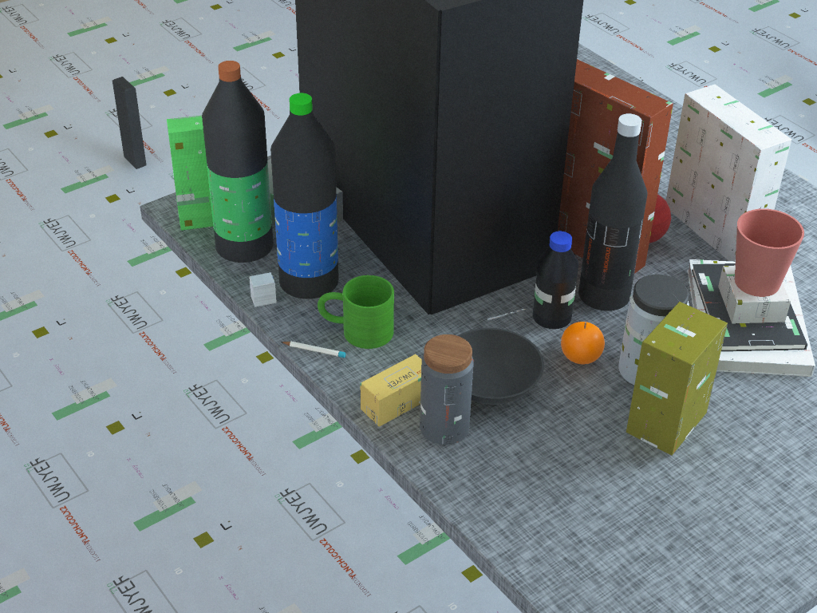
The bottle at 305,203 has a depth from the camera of 5.8 ft.
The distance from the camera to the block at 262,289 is 6.1 ft.
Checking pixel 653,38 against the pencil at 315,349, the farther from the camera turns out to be pixel 653,38.
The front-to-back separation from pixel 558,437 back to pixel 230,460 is 3.4 ft.
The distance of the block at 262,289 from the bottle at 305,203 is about 0.5 ft.
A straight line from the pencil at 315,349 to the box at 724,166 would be 2.2 ft long.
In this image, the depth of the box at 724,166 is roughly 6.3 ft.
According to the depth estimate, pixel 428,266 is 5.9 ft from the camera.
